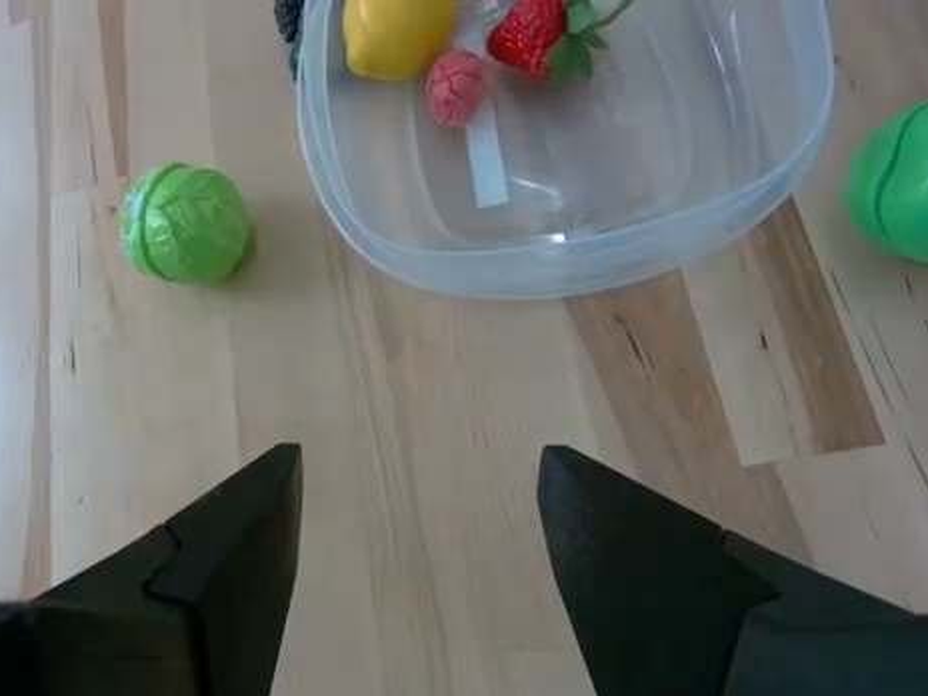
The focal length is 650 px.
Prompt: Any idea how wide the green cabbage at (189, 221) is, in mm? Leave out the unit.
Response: 51

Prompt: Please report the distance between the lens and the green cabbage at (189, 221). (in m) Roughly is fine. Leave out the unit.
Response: 0.25

